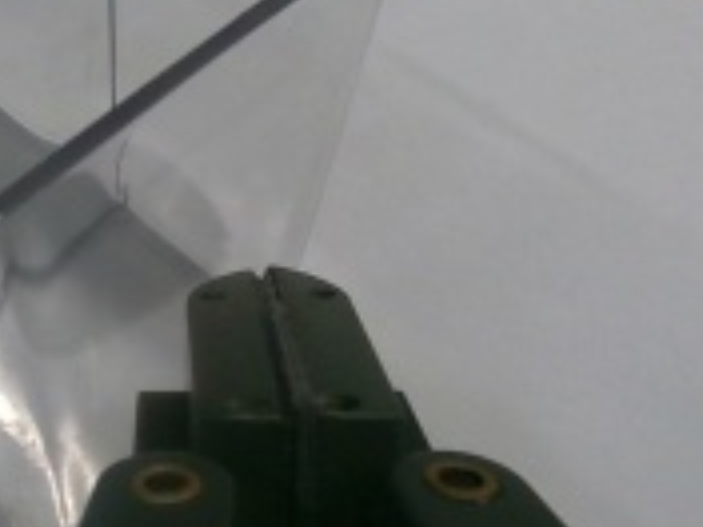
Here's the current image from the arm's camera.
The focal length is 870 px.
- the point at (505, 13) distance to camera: 21.4 centimeters
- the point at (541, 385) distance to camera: 15.8 centimeters
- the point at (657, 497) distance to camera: 15.1 centimeters
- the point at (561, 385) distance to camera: 15.9 centimeters
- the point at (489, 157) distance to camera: 18.7 centimeters
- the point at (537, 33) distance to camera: 21.2 centimeters
